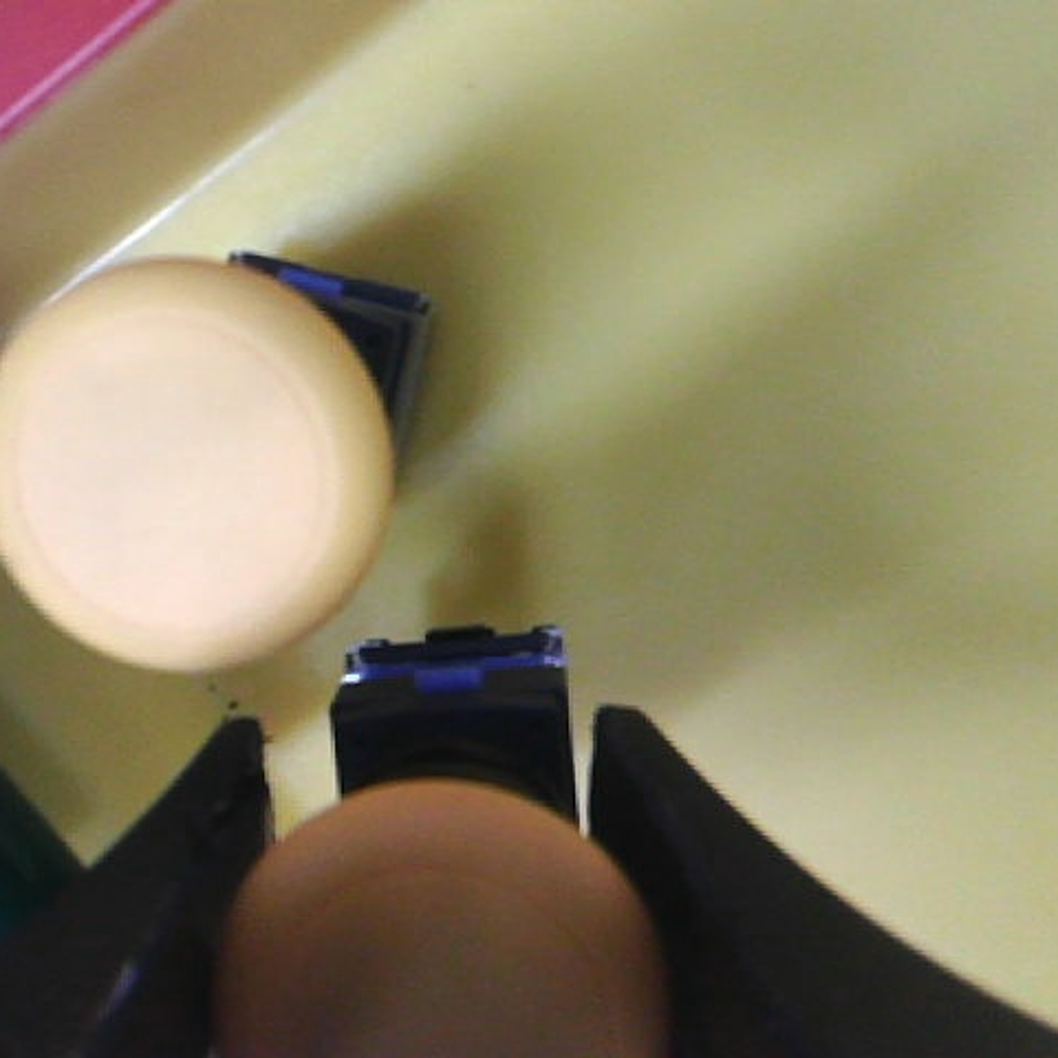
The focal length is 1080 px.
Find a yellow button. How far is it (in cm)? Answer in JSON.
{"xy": [184, 452], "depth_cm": 9.7}
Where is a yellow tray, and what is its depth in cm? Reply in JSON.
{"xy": [776, 417], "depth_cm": 17.0}
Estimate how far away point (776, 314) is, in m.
0.17
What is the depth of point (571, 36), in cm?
16.1
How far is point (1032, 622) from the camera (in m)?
0.17
